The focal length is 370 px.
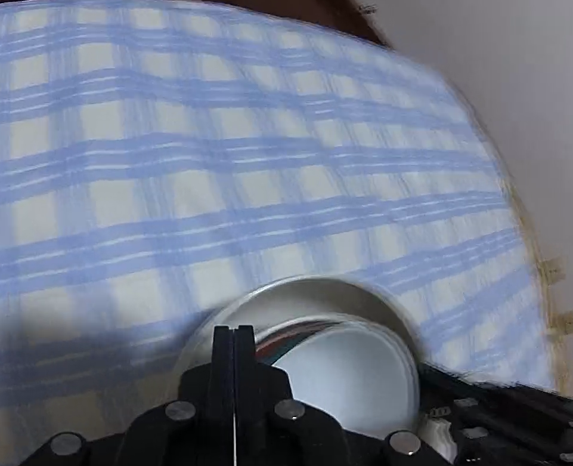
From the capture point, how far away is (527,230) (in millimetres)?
557

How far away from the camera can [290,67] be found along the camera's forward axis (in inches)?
12.99

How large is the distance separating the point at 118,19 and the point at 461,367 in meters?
0.423

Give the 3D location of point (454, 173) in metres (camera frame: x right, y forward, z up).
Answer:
(0.208, 0.414, 0.073)

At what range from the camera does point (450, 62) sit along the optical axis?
4.060 ft

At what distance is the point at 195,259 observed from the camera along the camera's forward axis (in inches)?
8.16

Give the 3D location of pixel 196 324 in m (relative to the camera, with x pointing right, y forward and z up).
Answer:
(-0.049, 0.194, -0.050)

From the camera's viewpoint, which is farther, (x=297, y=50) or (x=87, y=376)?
(x=297, y=50)

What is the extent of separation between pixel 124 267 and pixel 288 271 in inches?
4.02

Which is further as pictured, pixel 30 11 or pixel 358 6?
pixel 358 6

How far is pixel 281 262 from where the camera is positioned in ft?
0.774

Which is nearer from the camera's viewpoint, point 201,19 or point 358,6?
point 201,19

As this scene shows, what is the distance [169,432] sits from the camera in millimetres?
65

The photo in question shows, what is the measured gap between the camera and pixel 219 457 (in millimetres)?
65

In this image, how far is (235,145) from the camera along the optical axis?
25.2 centimetres

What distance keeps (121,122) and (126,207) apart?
6.0 centimetres

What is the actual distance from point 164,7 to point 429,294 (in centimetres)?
34.0
